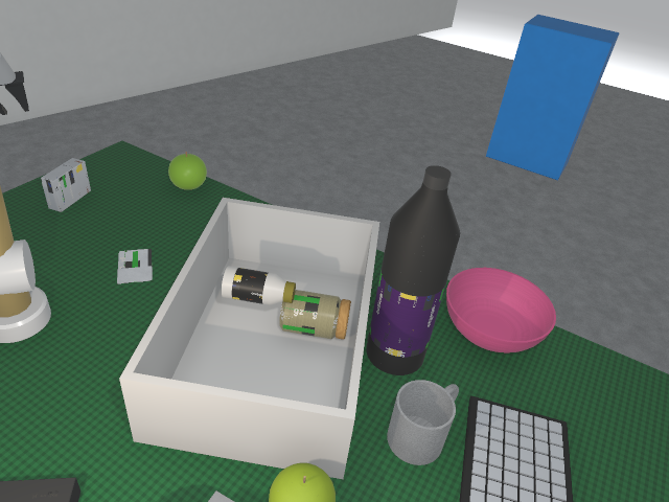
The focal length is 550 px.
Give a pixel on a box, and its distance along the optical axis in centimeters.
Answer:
(66, 184), 101.6 centimeters

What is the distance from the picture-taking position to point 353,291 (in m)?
0.922

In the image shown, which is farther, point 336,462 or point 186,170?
point 186,170

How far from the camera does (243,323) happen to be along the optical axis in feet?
2.754

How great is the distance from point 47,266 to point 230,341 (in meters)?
0.351

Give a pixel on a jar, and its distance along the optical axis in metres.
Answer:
(316, 315), 0.791 metres

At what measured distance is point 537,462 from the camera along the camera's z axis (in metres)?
0.681

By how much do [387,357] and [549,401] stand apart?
240 mm

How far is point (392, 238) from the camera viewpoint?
0.676m

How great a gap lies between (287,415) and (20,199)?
761 mm

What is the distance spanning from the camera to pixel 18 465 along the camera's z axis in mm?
633

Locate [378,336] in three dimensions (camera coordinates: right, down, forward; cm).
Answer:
(6.2, 11.9, 76.7)

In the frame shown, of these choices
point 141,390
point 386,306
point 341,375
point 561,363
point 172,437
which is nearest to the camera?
point 141,390

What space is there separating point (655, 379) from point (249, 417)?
62.6 centimetres

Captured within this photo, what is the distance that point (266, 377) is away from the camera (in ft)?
2.505

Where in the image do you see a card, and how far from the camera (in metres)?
[134, 266], 0.923 metres

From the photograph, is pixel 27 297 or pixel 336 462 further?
pixel 27 297

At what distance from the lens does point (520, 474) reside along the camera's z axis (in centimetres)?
66.9

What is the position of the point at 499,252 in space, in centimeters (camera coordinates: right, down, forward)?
(75.5, 0.7, 251.1)

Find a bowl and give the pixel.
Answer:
(499, 310)

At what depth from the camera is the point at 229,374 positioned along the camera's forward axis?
2.494 feet
